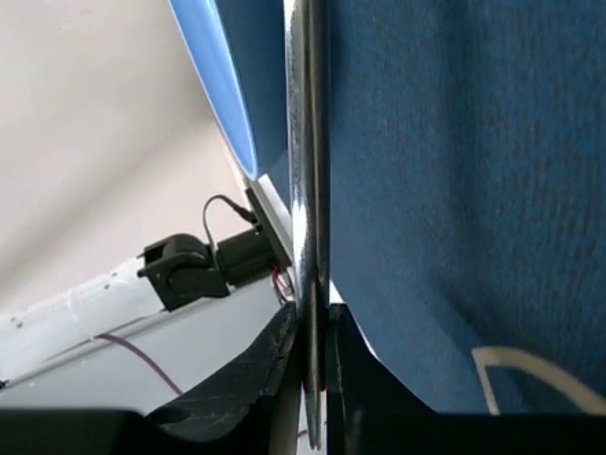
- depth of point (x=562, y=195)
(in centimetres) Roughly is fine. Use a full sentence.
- Relative to the camera, point (x=562, y=195) sits at a depth of 7 cm.
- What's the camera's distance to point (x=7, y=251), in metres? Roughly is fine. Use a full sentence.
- Seen from the camera, point (x=7, y=251) lies at a depth of 0.88 m.
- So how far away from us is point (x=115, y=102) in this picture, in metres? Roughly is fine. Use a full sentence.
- Point (x=115, y=102) appears at a camera distance of 0.81 m.
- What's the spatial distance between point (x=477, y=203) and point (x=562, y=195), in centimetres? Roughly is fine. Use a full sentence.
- The Euclidean distance from point (x=477, y=203) to point (x=562, y=195) measures 3 cm.
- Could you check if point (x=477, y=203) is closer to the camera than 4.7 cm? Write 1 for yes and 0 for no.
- 0
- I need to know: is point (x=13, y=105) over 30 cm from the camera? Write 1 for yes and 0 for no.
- 1
